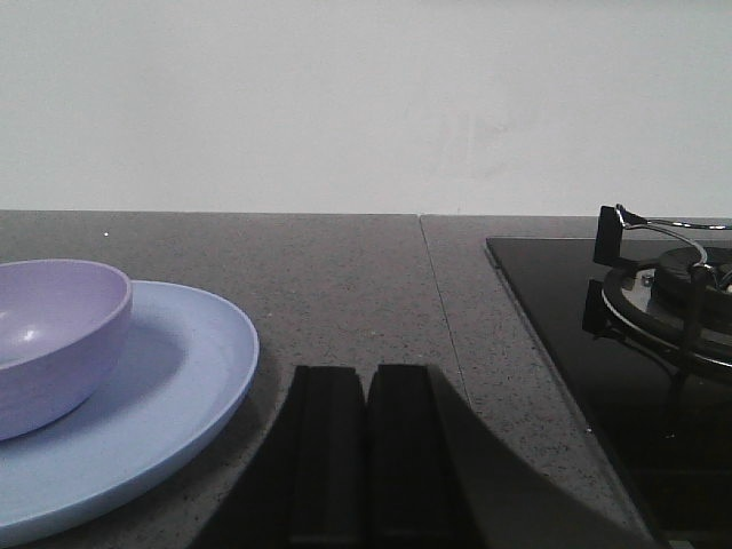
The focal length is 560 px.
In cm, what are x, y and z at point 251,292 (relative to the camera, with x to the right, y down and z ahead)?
(-9.3, 2.9, 45.5)

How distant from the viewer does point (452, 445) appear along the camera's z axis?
0.081 metres

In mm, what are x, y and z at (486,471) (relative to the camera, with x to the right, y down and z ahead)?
(16, 29, 75)

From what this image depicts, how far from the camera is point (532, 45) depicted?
608mm

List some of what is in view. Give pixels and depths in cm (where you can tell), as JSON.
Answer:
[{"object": "bowl", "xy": [52, 336]}, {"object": "plate", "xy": [173, 400], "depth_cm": 30.0}, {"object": "black gas hob", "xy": [618, 332], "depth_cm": 39.1}, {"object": "burner grate", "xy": [663, 287], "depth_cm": 41.3}]

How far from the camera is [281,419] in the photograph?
0.093 metres

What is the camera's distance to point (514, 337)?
39.2 cm

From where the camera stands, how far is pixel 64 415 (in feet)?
0.955

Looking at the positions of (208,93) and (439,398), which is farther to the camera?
(208,93)

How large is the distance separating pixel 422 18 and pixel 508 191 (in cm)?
21.6

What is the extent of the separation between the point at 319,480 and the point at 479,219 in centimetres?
60.2

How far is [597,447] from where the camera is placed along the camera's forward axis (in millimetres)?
285

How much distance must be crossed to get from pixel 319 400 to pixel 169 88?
606 mm

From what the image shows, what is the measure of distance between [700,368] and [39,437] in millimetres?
367

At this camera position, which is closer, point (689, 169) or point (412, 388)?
point (412, 388)

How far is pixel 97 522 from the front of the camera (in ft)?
0.762

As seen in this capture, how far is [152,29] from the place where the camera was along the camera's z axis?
0.605 meters

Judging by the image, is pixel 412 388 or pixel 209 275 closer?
pixel 412 388
